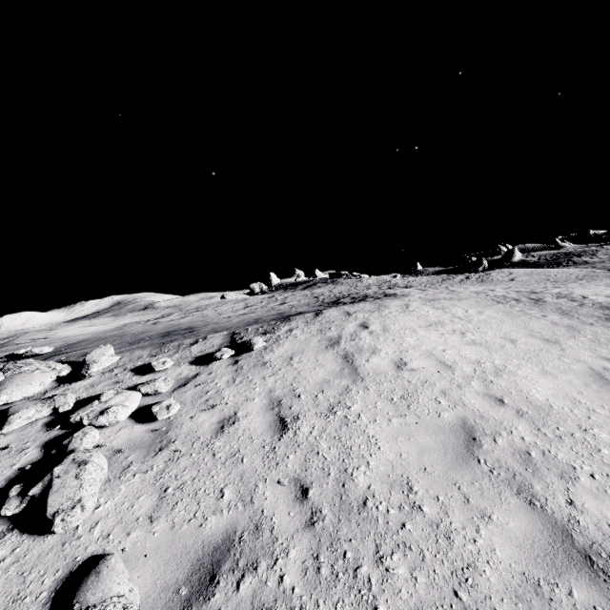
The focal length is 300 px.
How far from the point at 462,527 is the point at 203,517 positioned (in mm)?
3190

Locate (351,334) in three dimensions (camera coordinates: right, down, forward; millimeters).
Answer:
(1382, 869, 9117)

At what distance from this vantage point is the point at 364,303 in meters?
12.7

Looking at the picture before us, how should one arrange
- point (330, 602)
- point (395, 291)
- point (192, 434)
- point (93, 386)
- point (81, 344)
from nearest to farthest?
point (330, 602), point (192, 434), point (93, 386), point (81, 344), point (395, 291)

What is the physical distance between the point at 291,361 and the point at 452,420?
381 cm

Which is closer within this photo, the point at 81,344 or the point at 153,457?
the point at 153,457

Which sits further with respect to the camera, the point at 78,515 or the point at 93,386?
the point at 93,386

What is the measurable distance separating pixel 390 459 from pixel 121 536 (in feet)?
12.1

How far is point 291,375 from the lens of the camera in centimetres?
709

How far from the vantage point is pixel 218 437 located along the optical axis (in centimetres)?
530

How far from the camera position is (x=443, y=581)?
3.08m

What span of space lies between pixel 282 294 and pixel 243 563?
91.1 ft

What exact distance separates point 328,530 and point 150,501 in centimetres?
249

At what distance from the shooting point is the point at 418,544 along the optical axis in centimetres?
343

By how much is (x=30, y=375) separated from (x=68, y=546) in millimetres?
4962

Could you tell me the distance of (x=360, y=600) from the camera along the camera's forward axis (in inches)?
118

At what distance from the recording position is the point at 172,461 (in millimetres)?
4875

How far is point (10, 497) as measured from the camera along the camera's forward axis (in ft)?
14.1

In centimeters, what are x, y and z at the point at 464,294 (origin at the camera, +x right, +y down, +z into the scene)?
(965, -66, 1844)

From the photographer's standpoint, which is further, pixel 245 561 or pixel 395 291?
pixel 395 291

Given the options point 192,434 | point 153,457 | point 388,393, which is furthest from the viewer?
point 388,393

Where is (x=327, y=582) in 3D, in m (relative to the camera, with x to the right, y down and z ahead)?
(0.23, 2.89, 3.17)

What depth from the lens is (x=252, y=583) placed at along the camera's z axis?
3.22 m
